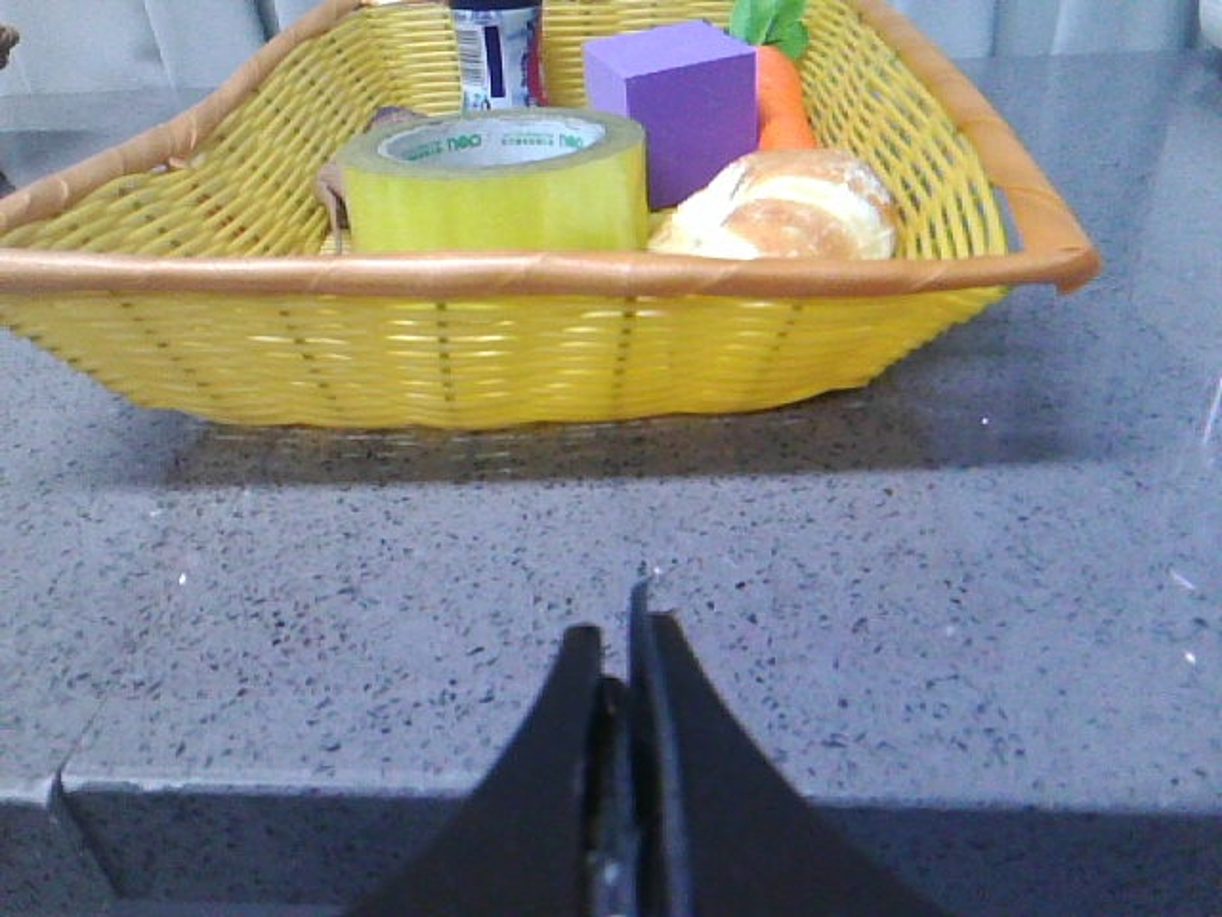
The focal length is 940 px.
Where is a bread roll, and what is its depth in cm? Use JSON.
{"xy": [783, 209], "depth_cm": 28.7}
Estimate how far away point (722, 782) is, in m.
0.078
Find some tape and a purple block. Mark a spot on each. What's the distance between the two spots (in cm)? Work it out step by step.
Tape: pixel (499, 182), depth ≈ 29.8 cm
Purple block: pixel (669, 98), depth ≈ 39.5 cm
Difference across the image ≈ 8.6 cm
Depth difference = 39.5 − 29.8 = 9.7 cm
Total distance = √(difference across the image² + depth difference²) = √(8.6² + 9.7²) = 13.0 cm
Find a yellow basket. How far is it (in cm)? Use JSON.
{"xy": [575, 352], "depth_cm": 25.3}
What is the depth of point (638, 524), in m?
0.241
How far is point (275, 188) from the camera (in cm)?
39.8
